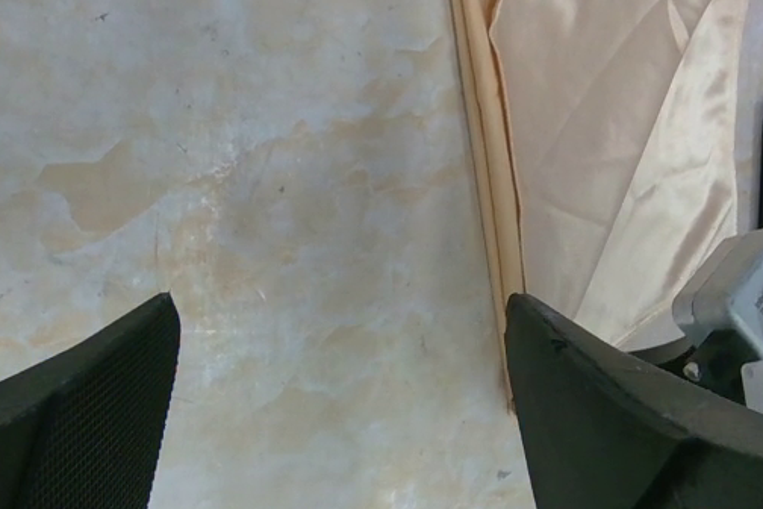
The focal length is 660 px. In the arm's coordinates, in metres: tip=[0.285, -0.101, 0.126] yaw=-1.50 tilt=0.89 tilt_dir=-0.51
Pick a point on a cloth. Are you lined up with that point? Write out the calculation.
Cloth: at (601, 15)
Where the gripper would land, going straight down: (171, 238)
Offset right in the image ≈ 0.239 m
Offset up in the image ≈ 0.098 m
Image right, in the arm's axes = (cos(yaw), sin(yaw)) = (cos(-1.50), sin(-1.50)) = (0.071, -0.997)
Image up, in the arm's axes = (-sin(yaw), cos(yaw)) = (0.997, 0.071)
Move = offset right × image right + offset up × image up = 0.239 × (0.071, -0.997) + 0.098 × (0.997, 0.071) = (0.115, -0.231) m
Goal = tip + move = (0.285, -0.101) + (0.115, -0.231) = (0.400, -0.332) m
Length of the move = √(0.115² + (-0.231)²) = 0.258 m
Lined up (within 0.02 m)? 0.258 ≥ 0.02, so no
